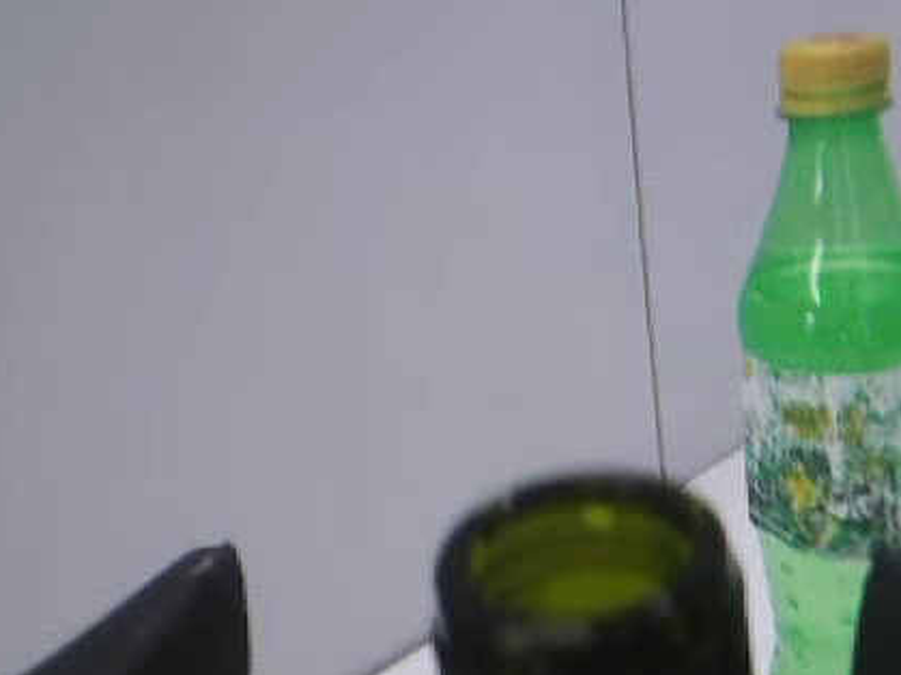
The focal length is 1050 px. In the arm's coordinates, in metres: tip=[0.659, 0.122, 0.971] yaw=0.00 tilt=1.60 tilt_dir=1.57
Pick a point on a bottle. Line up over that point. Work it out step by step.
Bottle: at (846, 310)
Going straight down, the gripper lands: below the picture
Error right in the picture ≈ 0.083 m
Error up in the picture ≈ 0.187 m
Picture right, in the arm's axes = (cos(yaw), sin(yaw)) = (cos(0.00), sin(0.00)) = (1.000, 0.000)
Picture up, in the arm's axes = (-sin(yaw), cos(yaw)) = (0.000, 1.000)
Move = error right × picture right + error up × picture up = 0.083 × (1.000, 0.000) + 0.187 × (0.000, 1.000) = (0.083, 0.187) m
New position = tip + move = (0.659, 0.122) + (0.083, 0.187) = (0.742, 0.309) m
Distance to move = √(0.083² + 0.187²) = 0.205 m
Lined up already (within 0.02 m)? 0.205 ≥ 0.02, so no
